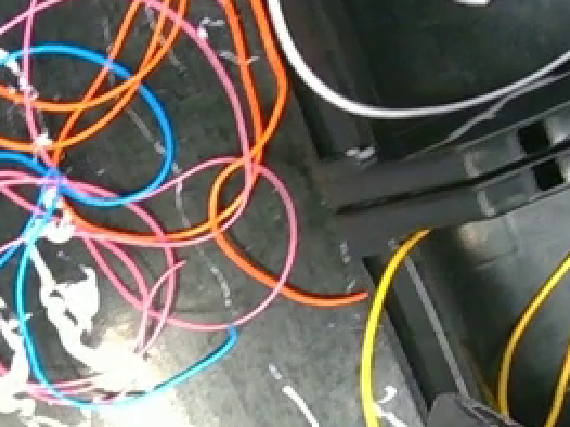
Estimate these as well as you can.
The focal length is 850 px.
| the surface at [230, 380] depth value | 12 in |
| viewer distance to the surface at [241, 48] | 11 in |
| closer: the surface at [317, 243] or the surface at [371, 180] | the surface at [371, 180] |
| camera range to the surface at [193, 235] | 12 in |
| depth of the surface at [14, 18] | 12 in |
